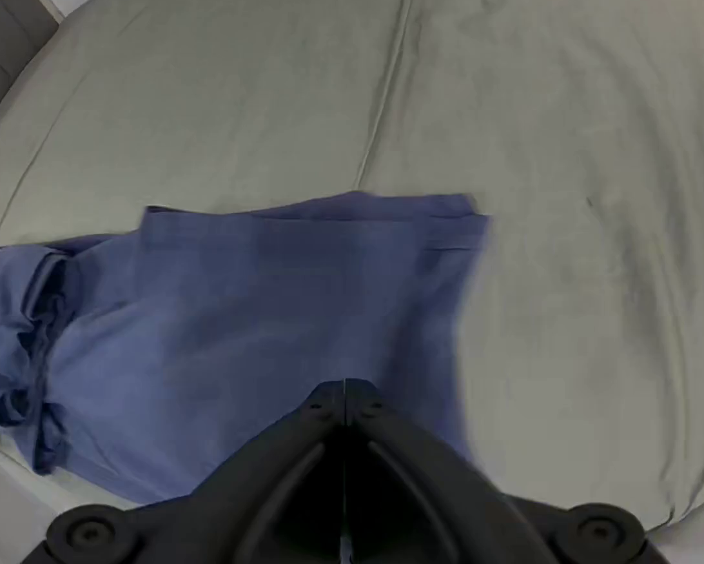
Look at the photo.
Question: For this image, determine the depth of pixel 122,159.
[A] 63.4 cm
[B] 42.3 cm
[C] 28.3 cm
[D] 94.8 cm
Answer: [C] 28.3 cm

Question: How far away from the viewer does pixel 232,375 sit?
[A] 28.4 cm
[B] 10.7 cm
[C] 17.4 cm
Answer: [C] 17.4 cm

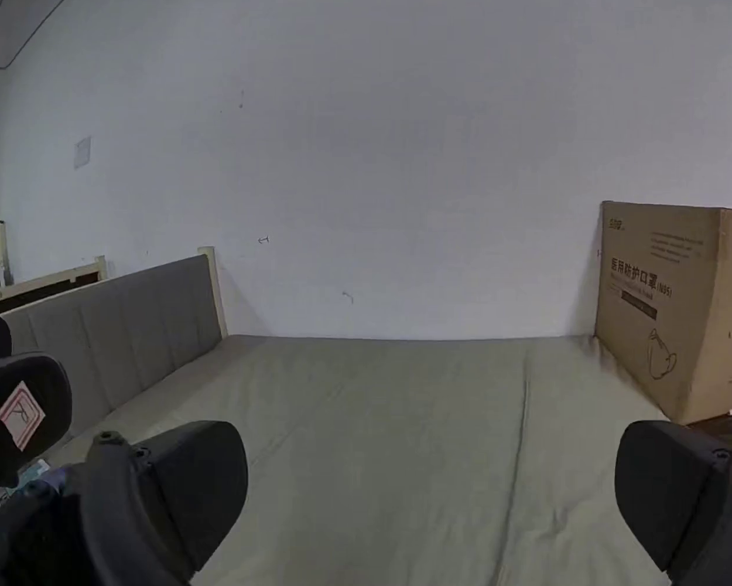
Question: For this image, determine the depth of pixel 356,307.
[A] 66.4 cm
[B] 124.6 cm
[C] 18.9 cm
[D] 35.4 cm
Answer: [B] 124.6 cm

Question: How far away from the viewer does pixel 557,213 sit?
[A] 97.5 cm
[B] 205.6 cm
Answer: [A] 97.5 cm

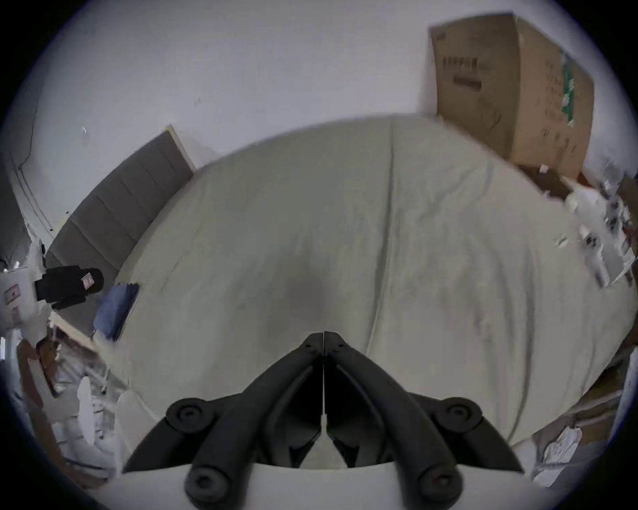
Question: For this image, determine the depth of pixel 402,299.
[A] 10.6 cm
[B] 2.3 cm
[C] 22.8 cm
[D] 4.9 cm
Answer: [C] 22.8 cm

Question: How far away from the viewer does pixel 475,285 sit?
[A] 20.6 cm
[B] 10.6 cm
Answer: [A] 20.6 cm

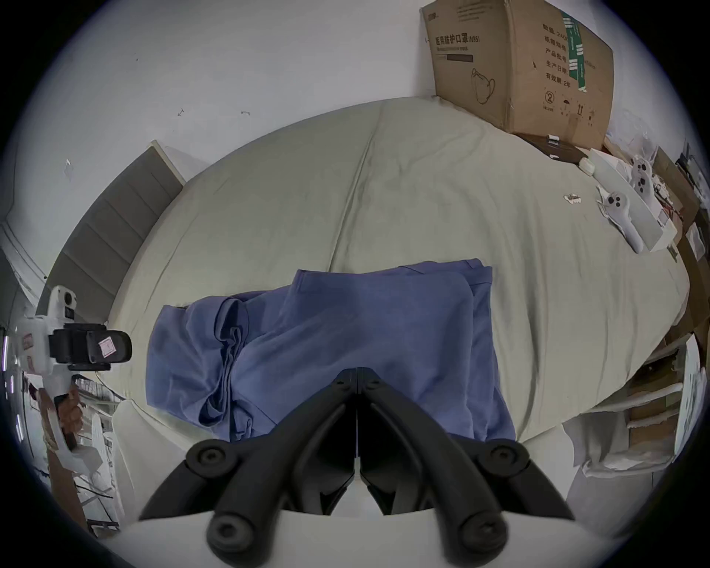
Question: For this image, determine the depth of pixel 373,204.
[A] 14.0 cm
[B] 29.1 cm
Answer: [B] 29.1 cm

Question: How far away from the viewer does pixel 268,157 sit?
[A] 55.3 cm
[B] 100.2 cm
Answer: [A] 55.3 cm

